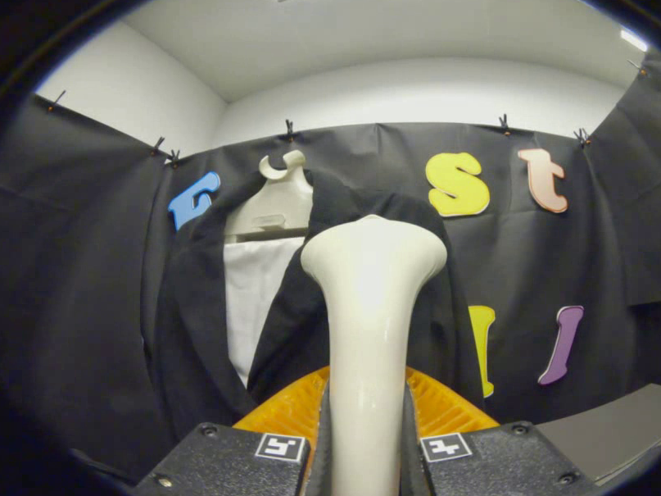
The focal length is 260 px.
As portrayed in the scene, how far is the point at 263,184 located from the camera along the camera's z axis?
1.255ft

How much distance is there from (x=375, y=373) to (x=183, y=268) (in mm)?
302

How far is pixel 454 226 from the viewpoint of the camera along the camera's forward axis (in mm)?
667

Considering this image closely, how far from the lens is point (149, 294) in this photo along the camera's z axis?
791 millimetres

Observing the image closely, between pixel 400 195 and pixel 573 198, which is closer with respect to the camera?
pixel 400 195

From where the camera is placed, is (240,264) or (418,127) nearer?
(240,264)

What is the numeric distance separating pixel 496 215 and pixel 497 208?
26mm

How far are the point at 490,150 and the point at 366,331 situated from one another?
2.973 ft

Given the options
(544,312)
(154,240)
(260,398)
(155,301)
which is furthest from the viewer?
(154,240)

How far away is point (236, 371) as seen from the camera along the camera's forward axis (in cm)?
26.2

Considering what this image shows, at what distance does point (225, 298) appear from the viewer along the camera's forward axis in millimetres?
309

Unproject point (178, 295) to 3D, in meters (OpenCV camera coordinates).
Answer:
(-0.200, 0.065, 0.295)

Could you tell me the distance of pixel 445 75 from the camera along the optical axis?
1.028 m

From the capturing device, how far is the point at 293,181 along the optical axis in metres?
0.368

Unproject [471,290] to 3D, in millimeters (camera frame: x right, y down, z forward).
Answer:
(361, 125, 604)

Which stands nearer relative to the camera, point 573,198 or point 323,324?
point 323,324

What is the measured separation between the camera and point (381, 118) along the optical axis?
1069 mm

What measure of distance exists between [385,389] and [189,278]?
0.969 feet

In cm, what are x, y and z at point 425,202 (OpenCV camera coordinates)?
(11.9, -6.8, 31.8)

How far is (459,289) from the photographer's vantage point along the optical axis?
25.7cm

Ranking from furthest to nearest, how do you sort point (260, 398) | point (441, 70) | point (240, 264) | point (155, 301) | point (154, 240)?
1. point (441, 70)
2. point (154, 240)
3. point (155, 301)
4. point (240, 264)
5. point (260, 398)

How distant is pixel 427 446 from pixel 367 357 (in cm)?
6.0

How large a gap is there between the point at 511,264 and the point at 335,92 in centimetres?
143.5
